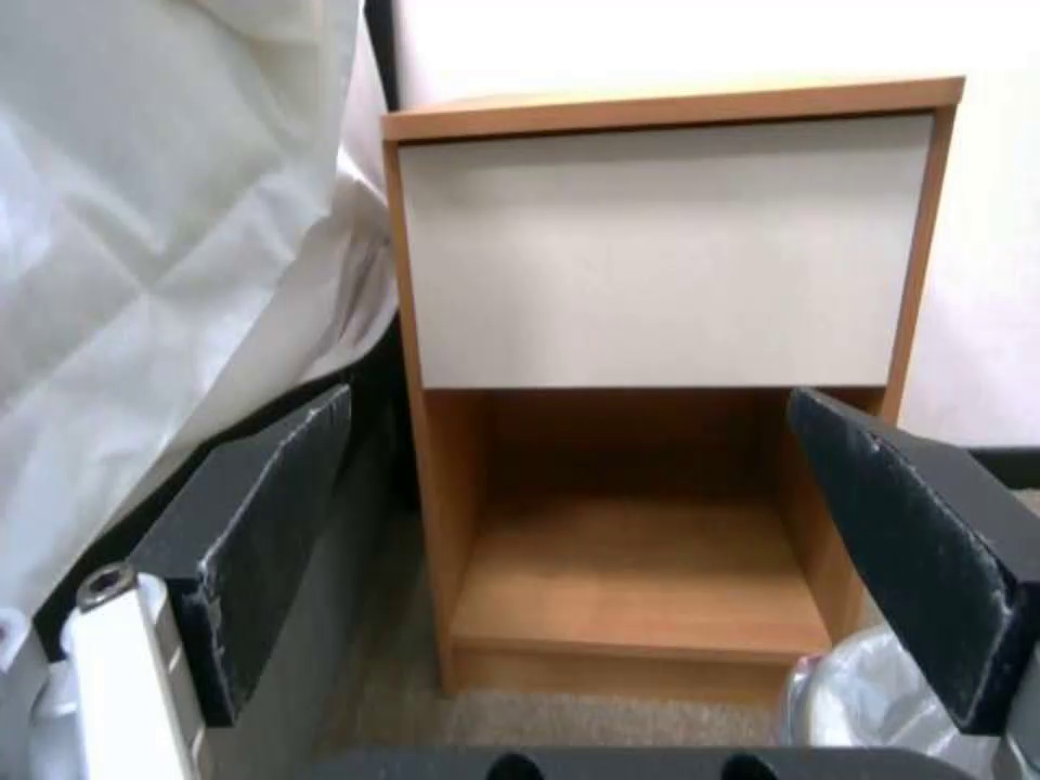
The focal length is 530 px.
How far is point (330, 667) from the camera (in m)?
0.558
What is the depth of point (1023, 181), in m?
0.627
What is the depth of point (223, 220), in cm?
22.7
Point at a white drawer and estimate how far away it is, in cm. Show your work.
Location: (738, 252)
Endpoints: (412, 277), (908, 249)
Size in pixels = √((908 − 412)² + (277 − 249)²) = 497 px
Physical size ≈ 34.9 cm
Depth = focal length × physical size / size in pixels = 530 × 34.9 / 497 = 37.2 cm
